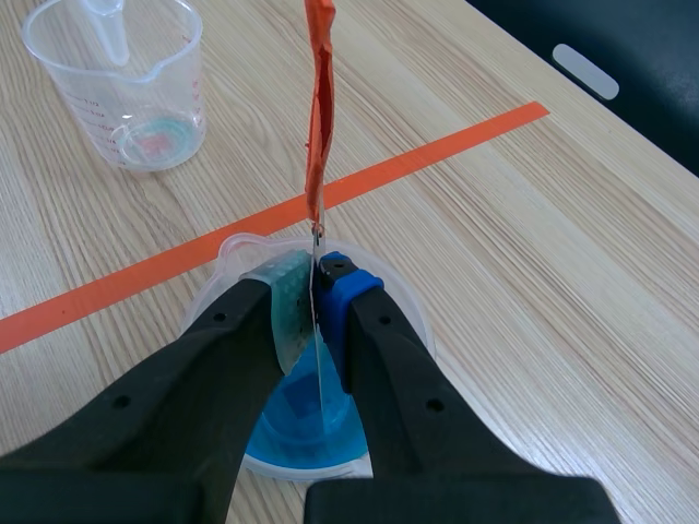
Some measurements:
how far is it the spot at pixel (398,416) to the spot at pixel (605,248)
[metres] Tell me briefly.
Close to 0.30 m.
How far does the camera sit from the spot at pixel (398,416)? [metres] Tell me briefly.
Its depth is about 0.07 m.
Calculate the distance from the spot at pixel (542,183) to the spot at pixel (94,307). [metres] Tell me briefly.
The distance is about 0.33 m.
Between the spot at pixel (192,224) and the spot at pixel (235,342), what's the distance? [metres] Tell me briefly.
Roughly 0.22 m.
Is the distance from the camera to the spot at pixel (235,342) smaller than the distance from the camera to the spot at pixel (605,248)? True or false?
True
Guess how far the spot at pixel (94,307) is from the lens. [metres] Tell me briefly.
Somewhere near 0.24 m.
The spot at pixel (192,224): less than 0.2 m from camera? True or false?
False
